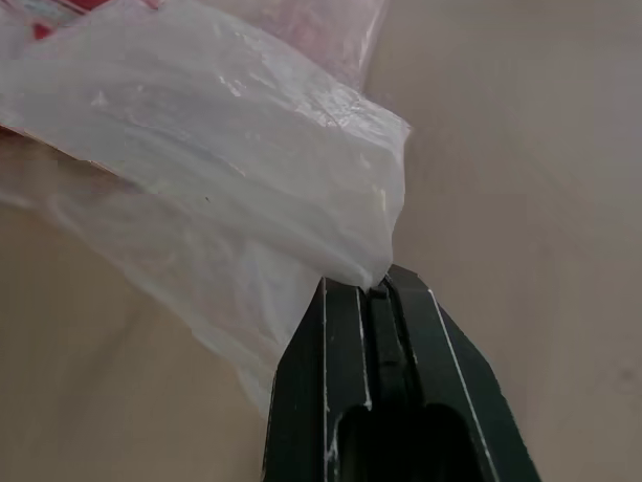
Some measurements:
<question>What's the spatial distance between the spot at pixel <538, 233> and the spot at pixel <327, 252>, in centimeters? Answer in JSON.</question>
<answer>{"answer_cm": 12.6}</answer>
<question>Looking at this photo, is the spot at pixel <543, 252> or the spot at pixel <327, 252> farther from where the picture was taken? Answer in JSON.</question>
<answer>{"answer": "spot at pixel <543, 252>"}</answer>
<question>Compute the depth of the spot at pixel <544, 386> in camera coordinates. Measure in centimeters. Answer in JSON.</question>
<answer>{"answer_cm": 14.0}</answer>
<question>distance camera the spot at pixel <407, 289>
Measure in centimeters. Answer in JSON.</question>
<answer>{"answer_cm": 7.5}</answer>
<question>The spot at pixel <538, 233> vs the spot at pixel <399, 351>, which is nearer the lens? Answer in JSON.</question>
<answer>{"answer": "spot at pixel <399, 351>"}</answer>
<question>the camera and the spot at pixel <349, 302> less than 4 centimetres apart? Answer in JSON.</question>
<answer>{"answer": false}</answer>
